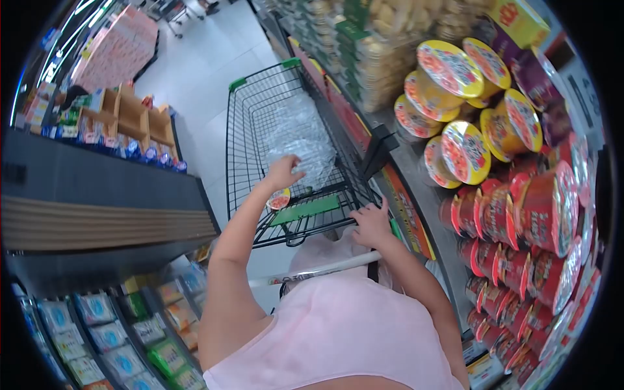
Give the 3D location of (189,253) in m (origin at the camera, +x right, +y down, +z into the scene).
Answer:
(-0.995, 0.489, 1.432)

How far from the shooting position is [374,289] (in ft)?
0.99

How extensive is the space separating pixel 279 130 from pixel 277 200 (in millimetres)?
382

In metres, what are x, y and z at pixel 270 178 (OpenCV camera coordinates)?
(-0.086, -0.040, 0.468)

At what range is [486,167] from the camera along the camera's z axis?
0.29 m

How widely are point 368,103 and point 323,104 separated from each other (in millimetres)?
504

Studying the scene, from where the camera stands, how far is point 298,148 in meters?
1.02

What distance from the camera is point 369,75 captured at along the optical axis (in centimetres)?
35.8

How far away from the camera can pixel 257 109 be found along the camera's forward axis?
3.348 ft

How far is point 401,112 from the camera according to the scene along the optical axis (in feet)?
1.43

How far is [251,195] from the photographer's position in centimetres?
43.5

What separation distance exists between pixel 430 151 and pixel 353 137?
52.2cm

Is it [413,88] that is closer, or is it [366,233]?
[413,88]

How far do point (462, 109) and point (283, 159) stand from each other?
1.659ft

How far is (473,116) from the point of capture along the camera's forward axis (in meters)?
0.38

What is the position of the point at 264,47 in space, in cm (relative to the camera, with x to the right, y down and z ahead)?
(-45.0, -156.4, 167.1)

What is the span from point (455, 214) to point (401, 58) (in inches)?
15.01

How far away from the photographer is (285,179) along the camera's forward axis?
0.49m

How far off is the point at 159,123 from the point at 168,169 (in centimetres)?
82.1
